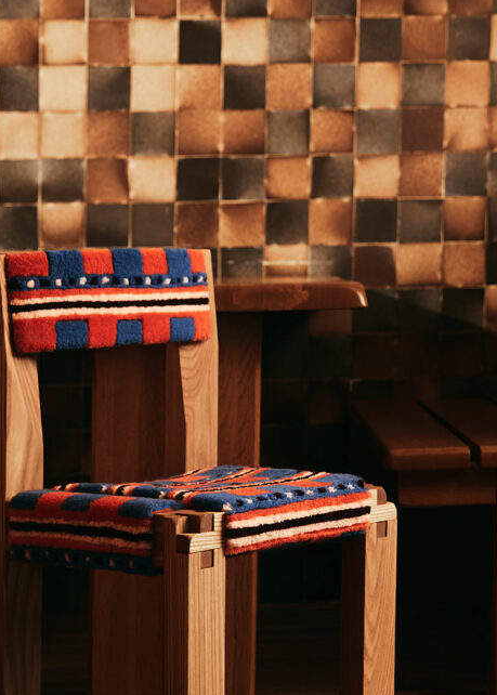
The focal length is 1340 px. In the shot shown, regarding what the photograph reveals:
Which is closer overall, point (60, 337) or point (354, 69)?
point (60, 337)

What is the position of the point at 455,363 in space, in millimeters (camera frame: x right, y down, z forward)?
(574, 44, 3754)

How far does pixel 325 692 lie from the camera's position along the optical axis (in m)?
2.96

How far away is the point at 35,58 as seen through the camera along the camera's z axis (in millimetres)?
3595

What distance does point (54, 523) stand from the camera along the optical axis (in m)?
2.25

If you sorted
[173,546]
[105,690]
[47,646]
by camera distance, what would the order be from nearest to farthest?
1. [173,546]
2. [105,690]
3. [47,646]

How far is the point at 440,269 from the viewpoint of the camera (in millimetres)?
3731

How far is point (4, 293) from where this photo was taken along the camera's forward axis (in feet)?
7.63

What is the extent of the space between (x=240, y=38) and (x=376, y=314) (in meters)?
0.84

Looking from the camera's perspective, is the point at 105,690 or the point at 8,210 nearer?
the point at 105,690

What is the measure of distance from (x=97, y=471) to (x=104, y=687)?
1.51 ft

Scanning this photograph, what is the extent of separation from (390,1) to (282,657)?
69.7 inches

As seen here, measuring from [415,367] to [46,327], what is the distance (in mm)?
1607

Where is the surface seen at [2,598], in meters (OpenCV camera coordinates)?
(-0.43, 0.44, 2.32)

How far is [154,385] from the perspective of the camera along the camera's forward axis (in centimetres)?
281

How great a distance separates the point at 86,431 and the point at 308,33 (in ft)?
4.08

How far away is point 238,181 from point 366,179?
0.35 m

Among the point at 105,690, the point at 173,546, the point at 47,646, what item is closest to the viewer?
the point at 173,546

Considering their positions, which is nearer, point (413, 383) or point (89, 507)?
point (89, 507)

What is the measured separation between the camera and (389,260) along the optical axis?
371 cm

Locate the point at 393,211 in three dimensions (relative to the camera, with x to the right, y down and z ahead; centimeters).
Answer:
(40, -37, 370)

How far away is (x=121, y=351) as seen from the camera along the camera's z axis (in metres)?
2.78

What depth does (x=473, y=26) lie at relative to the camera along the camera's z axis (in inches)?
145
